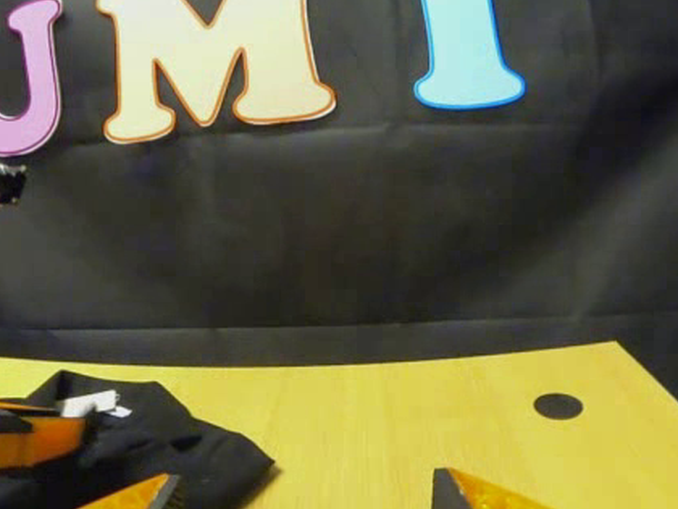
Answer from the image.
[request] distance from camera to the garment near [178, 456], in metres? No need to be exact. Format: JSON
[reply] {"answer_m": 0.43}
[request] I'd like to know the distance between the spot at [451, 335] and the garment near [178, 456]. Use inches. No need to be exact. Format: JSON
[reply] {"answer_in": 22}
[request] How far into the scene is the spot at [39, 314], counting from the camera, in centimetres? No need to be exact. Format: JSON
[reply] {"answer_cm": 86}
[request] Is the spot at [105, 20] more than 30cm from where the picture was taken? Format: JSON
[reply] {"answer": true}
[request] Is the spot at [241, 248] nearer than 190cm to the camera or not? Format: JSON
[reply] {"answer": true}
